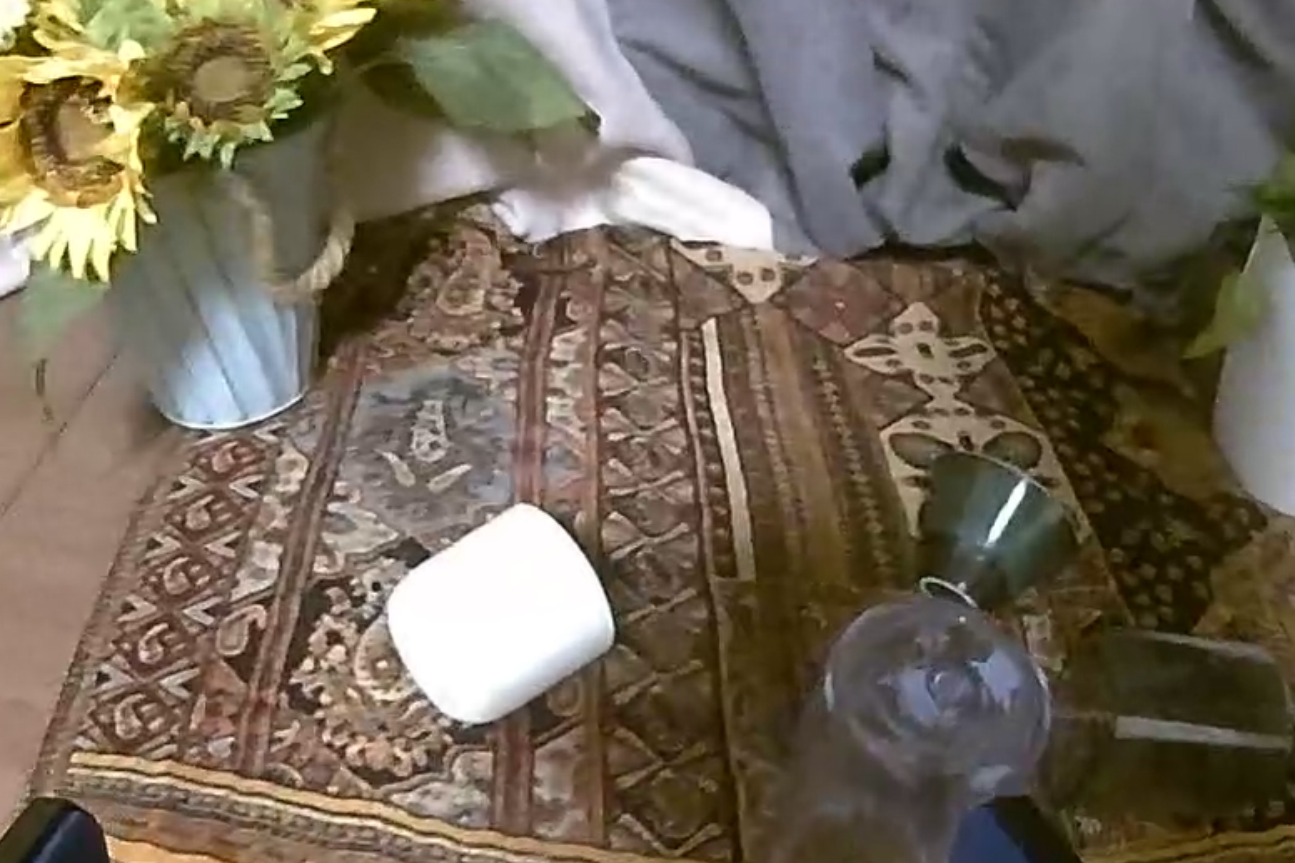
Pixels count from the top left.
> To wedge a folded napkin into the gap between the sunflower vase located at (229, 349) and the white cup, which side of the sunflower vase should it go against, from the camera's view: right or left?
Right.
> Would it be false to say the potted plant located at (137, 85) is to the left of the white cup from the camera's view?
No.
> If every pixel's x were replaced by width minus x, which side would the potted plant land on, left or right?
Right.
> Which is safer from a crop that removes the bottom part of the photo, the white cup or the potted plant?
The potted plant.
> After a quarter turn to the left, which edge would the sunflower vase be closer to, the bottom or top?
Bottom.
